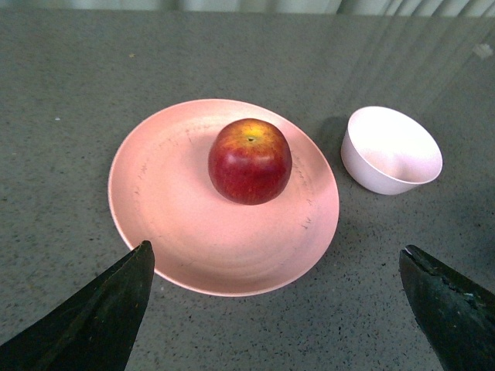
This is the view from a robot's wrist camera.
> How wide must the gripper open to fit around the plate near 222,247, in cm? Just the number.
21.6
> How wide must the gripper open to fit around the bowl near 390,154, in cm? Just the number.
11.3
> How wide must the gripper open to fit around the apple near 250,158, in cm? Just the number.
7.6
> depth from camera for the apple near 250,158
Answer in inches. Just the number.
10.3
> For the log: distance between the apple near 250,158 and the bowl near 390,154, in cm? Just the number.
23.5
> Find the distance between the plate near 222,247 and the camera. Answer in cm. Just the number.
28.4
